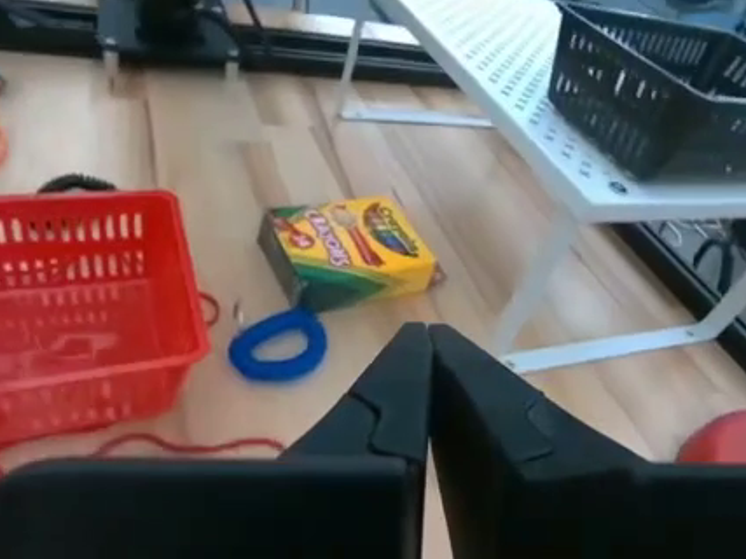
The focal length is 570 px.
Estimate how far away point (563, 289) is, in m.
0.43
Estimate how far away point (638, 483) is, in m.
0.04
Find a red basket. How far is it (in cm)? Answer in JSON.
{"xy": [20, 332], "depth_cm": 28.5}
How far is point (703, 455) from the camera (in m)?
0.32
